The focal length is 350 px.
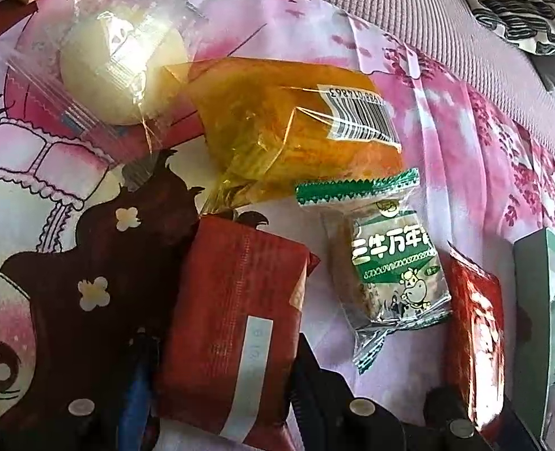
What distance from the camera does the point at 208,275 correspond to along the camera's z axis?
0.106 meters

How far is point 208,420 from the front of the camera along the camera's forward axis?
0.093 metres

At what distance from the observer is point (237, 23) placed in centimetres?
18.8

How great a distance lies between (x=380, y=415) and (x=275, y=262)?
59 mm

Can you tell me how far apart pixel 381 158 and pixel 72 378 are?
0.469 feet

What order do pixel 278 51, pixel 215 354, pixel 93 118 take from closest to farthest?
1. pixel 215 354
2. pixel 93 118
3. pixel 278 51

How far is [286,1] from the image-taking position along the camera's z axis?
220mm

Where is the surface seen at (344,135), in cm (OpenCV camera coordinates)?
(2.5, -3.2, 12.1)

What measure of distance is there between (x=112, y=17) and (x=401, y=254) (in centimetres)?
14.4

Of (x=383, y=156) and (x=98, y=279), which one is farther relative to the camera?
(x=383, y=156)

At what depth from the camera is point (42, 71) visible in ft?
0.348

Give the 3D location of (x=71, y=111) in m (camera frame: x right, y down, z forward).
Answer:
(-0.079, -0.047, 0.115)

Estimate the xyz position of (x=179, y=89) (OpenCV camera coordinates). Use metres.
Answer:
(-0.039, -0.058, 0.134)

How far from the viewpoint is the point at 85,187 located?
120 millimetres

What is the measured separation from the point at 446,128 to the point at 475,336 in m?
0.145

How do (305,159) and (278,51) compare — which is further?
(278,51)

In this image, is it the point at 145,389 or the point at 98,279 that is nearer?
the point at 145,389

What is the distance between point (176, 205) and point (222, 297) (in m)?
0.047

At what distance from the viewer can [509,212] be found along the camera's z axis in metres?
0.224

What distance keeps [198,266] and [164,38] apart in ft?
0.297

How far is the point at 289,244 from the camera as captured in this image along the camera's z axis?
0.118m

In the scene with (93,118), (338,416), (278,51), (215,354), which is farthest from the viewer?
(278,51)

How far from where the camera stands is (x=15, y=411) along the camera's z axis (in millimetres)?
81
